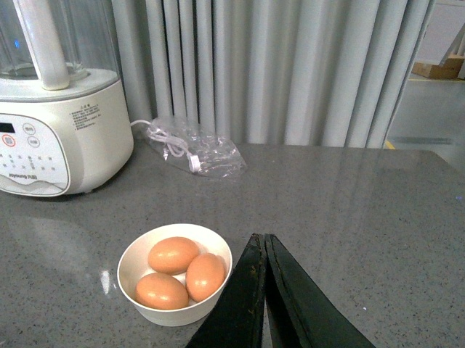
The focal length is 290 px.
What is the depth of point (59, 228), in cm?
41.6
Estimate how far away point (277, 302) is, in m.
0.078
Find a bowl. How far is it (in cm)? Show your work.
Pixel: (133, 266)
Edges: (148, 319), (196, 226)
Apparent size = sqrt((196 - 148)**2 + (319 - 226)**2) = 105 px
Actual size ~ 11.6 cm
Depth = focal length * actual size / apparent size = 290 * 11.6 / 105 = 32.0 cm
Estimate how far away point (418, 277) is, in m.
0.348
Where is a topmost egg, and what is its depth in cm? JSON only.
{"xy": [171, 255], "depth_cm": 32.3}
